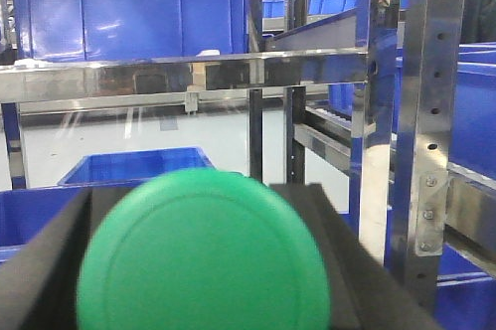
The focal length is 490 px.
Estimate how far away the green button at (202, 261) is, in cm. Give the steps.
Physical size ≈ 3.8 cm
Endpoints: (83, 261), (321, 261)
Size in pixels = 321 − 83 = 238 px
Distance = focal length × physical size ÷ size in pixels = 490 × 3.8 ÷ 238 = 7.8 cm
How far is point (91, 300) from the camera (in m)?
0.077
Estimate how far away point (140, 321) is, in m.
0.077
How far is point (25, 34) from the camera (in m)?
0.956
